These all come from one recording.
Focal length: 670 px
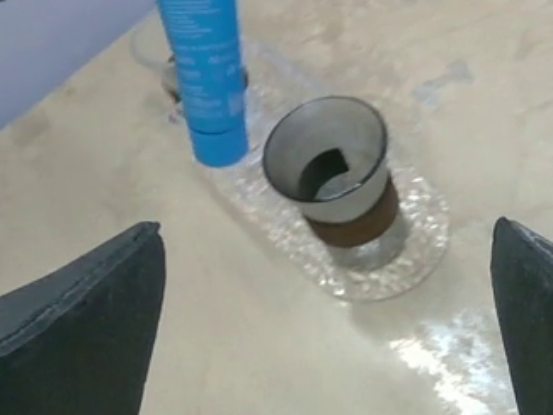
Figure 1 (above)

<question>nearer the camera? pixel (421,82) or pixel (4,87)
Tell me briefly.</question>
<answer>Pixel (421,82), I think.</answer>
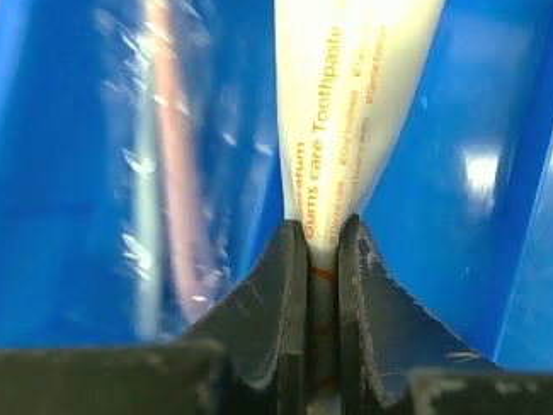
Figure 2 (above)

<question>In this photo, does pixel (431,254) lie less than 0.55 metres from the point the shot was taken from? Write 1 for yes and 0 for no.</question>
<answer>1</answer>
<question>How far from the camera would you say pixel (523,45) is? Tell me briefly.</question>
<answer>0.248 metres.</answer>
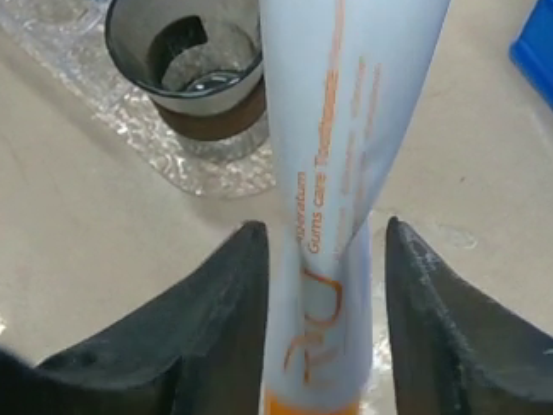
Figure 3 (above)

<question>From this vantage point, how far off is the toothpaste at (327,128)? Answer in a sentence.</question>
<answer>It's roughly 0.145 metres from the lens.</answer>
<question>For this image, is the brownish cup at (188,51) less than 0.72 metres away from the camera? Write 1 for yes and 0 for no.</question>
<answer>1</answer>
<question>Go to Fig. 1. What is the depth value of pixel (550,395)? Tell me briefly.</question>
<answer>0.108 metres, roughly.</answer>
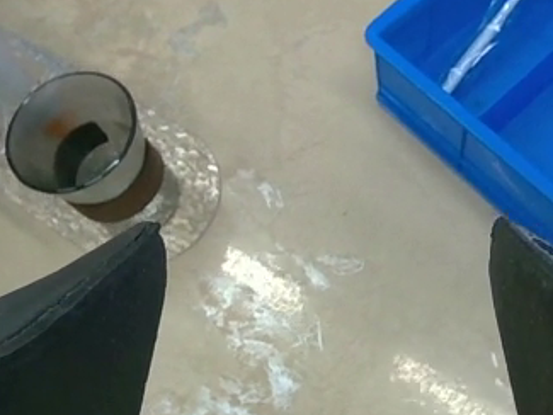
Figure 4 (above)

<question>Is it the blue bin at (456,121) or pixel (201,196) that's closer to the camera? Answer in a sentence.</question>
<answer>The closer one is the blue bin at (456,121).</answer>
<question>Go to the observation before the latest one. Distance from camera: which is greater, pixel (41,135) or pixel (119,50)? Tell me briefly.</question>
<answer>Farther: pixel (41,135)</answer>
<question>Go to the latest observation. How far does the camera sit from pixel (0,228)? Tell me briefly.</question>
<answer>Maybe 0.527 metres.</answer>
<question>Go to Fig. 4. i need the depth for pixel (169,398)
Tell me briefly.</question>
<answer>Roughly 0.456 metres from the viewpoint.</answer>
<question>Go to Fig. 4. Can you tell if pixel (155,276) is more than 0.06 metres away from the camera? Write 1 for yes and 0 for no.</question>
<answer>1</answer>
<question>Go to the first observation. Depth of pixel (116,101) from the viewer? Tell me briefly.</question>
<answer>Close to 0.692 metres.</answer>
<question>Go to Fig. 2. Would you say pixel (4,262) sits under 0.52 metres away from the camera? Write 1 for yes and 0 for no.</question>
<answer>1</answer>
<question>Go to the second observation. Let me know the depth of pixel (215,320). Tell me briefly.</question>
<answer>Maybe 0.091 metres.</answer>
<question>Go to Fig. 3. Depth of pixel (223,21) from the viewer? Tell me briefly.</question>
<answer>0.370 metres, roughly.</answer>
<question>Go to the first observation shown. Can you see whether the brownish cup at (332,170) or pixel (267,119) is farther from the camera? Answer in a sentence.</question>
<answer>Pixel (267,119) is deeper.</answer>
